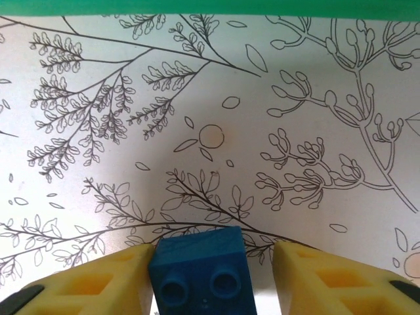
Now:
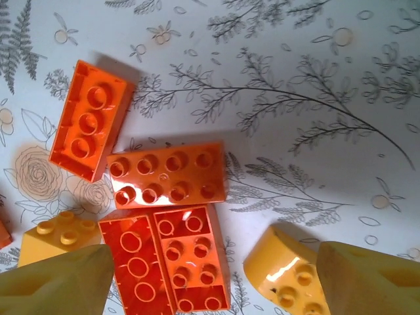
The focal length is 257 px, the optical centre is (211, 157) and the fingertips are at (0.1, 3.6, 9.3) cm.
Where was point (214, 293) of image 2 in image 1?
out of view
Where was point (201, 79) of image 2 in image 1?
[44, 232]
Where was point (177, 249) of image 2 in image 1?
out of view
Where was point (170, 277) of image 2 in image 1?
out of view
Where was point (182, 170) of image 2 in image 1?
out of view
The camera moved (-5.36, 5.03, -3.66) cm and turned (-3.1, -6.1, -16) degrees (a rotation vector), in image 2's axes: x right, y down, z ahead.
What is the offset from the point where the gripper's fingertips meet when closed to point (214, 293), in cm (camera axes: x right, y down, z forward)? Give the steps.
In image 1: out of view, so can't triangulate
Depth by eye ~ 14.5 cm
Right of the camera = (x - centre x) * depth / focal length = (214 - 211) * 14.5 / 257 = 0.2 cm
Down from the camera = (y - centre y) * depth / focal length = (293 - 157) * 14.5 / 257 = 7.7 cm
Offset = (right, down, depth) - fingertips = (0.2, 7.7, 14.5) - (0.1, 3.6, 9.3) = (0.1, 4.1, 5.2) cm
Is that point where the fingertips would close? no
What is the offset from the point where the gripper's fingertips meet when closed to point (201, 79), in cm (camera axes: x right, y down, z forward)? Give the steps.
In image 1: (44, 232)
Lens distortion: small
Corrected for the turn = (44, 232) rotated by (3.1, 6.1, 16) degrees = (71, 172)
Disparity in x = 71 - 201 = -130 px
Pixels from centre = 71 - 211 = -140 px
Depth = (focal length * move right - pixels from centre * move ahead) / disparity = (257 * (-5.36) - (-140) * (-3.66)) / (-130) = (-1377.52 - 512.4) / (-130) = -1889.92 / (-130) = 14.5 cm
Right of the camera = (x - centre x) * depth / focal length = (201 - 211) * 14.5 / 257 = -0.6 cm
Down from the camera = (y - centre y) * depth / focal length = (79 - 157) * 14.5 / 257 = -4.4 cm
Offset = (right, down, depth) - fingertips = (-0.6, -4.4, 14.5) - (0.1, 3.6, 9.3) = (-0.7, -8.0, 5.2) cm
Is that point where the fingertips would close? no
